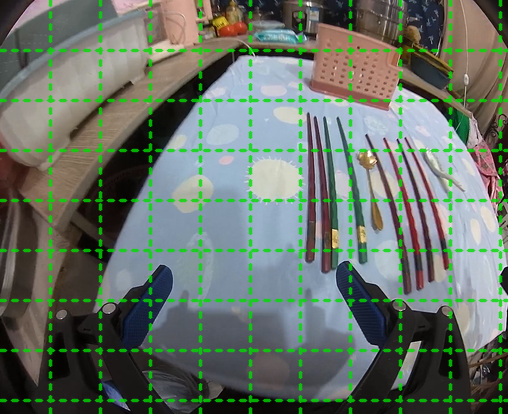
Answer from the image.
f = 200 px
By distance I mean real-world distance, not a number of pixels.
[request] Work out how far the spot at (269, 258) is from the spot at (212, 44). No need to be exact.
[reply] 27 in.
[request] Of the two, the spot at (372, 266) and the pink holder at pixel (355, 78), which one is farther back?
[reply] The pink holder at pixel (355, 78).
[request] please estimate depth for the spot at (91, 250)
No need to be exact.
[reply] 10 in.
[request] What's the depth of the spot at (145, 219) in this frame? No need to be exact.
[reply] 8 in.
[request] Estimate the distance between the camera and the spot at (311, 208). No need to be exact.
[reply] 8 in.
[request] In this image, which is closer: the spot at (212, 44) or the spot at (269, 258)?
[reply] The spot at (269, 258).
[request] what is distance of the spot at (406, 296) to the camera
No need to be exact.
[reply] 6 in.
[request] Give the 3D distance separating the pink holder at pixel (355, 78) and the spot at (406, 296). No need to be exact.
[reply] 15 in.
